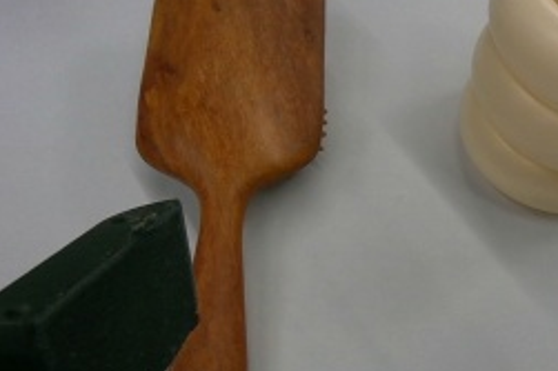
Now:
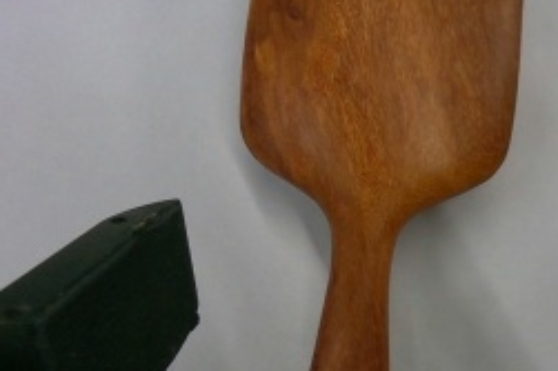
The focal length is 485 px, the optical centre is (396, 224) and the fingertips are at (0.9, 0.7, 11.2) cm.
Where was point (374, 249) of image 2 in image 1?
[228, 209]
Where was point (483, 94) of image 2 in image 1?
[296, 108]
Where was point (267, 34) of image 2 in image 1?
[153, 84]
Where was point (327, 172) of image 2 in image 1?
[193, 162]
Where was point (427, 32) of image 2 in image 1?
[256, 74]
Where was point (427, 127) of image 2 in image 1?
[259, 129]
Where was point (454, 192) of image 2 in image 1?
[282, 170]
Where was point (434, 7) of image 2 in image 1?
[260, 61]
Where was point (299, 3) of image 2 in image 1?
[173, 65]
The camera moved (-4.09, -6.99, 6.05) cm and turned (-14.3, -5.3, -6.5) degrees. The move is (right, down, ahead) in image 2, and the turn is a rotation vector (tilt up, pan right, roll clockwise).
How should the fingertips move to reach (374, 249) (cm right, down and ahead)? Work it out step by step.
Same point in image 1: (228, 209)
Lens distortion: small
With the camera's turn undone = (228, 209) rotated by (14.3, 5.3, 6.5) degrees = (280, 69)
Shift in y = 69 - 249 = -180 px
Pixels from centre = 69 - 224 = -155 px
Depth = (focal length · move down - pixels from centre · move ahead) / shift = (485 · (-6.99) - (-155) · 6.05) / (-180) = (-3390.15 - (-937.75)) / (-180) = -2452.4 / (-180) = 13.6 cm
Right of the camera = (x - centre x) · depth / focal length = (374 - 396) · 13.6 / 485 = -0.6 cm
Down from the camera = (y - centre y) · depth / focal length = (249 - 224) · 13.6 / 485 = 0.7 cm
Offset = (right, down, depth) - fingertips = (-0.6, 0.7, 13.6) - (0.9, 0.7, 11.2) = (-1.5, 0.0, 2.4) cm
Between the fingers? no
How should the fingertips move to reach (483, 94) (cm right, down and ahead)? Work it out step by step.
Same point in image 1: (296, 108)
Lens distortion: small
With the camera's turn undone = (296, 108) rotated by (14.3, 5.3, 6.5) degrees = (357, -38)
Shift in y = -38 - 94 = -132 px
Pixels from centre = -38 - 224 = -262 px
Depth = (focal length · move down - pixels from centre · move ahead) / shift = (485 · (-6.99) - (-262) · 6.05) / (-132) = (-3390.15 - (-1585.1)) / (-132) = -1805.05 / (-132) = 13.7 cm
Right of the camera = (x - centre x) · depth / focal length = (483 - 396) · 13.7 / 485 = 2.5 cm
Down from the camera = (y - centre y) · depth / focal length = (94 - 224) · 13.7 / 485 = -3.7 cm
Offset = (right, down, depth) - fingertips = (2.5, -3.7, 13.7) - (0.9, 0.7, 11.2) = (1.6, -4.4, 2.5) cm
Between the fingers? no
